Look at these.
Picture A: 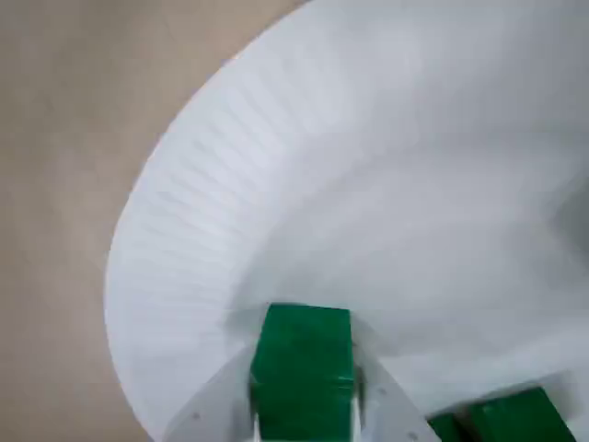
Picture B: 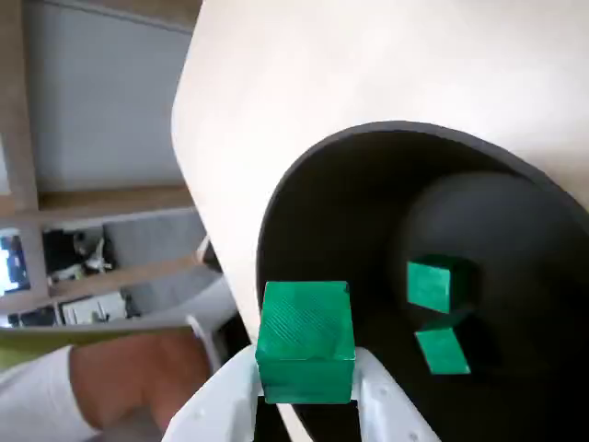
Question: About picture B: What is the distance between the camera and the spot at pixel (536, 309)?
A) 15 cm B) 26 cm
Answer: A) 15 cm

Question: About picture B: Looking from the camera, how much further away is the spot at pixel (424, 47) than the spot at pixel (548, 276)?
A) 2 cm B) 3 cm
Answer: B) 3 cm

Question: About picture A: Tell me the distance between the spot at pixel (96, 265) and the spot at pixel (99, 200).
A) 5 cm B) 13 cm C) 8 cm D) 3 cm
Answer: D) 3 cm

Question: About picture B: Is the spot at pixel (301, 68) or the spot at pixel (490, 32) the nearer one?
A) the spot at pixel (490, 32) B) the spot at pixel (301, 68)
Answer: A) the spot at pixel (490, 32)

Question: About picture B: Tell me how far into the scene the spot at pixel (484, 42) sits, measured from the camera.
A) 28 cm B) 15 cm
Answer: B) 15 cm

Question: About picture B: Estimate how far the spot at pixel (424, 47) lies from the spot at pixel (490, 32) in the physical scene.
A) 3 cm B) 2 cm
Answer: A) 3 cm

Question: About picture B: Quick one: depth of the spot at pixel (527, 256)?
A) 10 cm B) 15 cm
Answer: B) 15 cm

